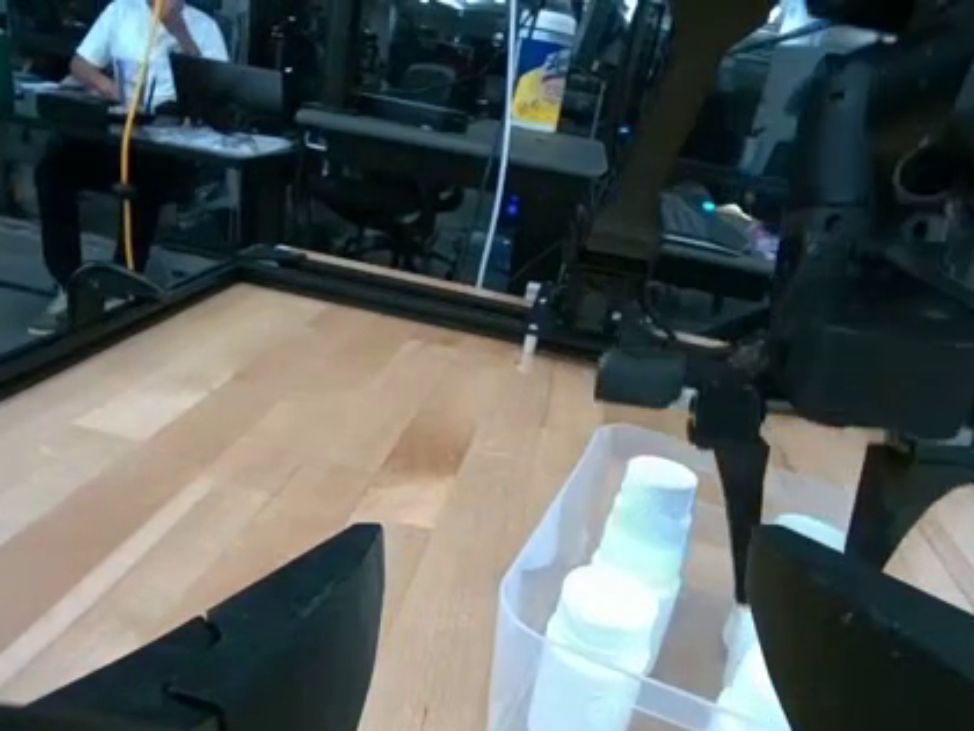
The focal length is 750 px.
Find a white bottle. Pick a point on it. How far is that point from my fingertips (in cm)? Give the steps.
Where the fingertips would meet: pixel (550, 556), depth ≈ 11.0 cm
White bottle: pixel (578, 676), depth ≈ 24.9 cm
Forward = object depth - fingertip depth = 24.9 - 11.0 = 13.9 cm
Right of the fingertips ≈ 2.3 cm
Down from the fingertips ≈ 6.4 cm
Straight-line distance = √(forward² + right² + down²) = √(13.9² + 2.3² + 6.4²) = 15.5 cm
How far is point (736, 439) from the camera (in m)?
0.287
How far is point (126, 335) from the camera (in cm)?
60.4
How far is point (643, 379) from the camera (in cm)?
28.1
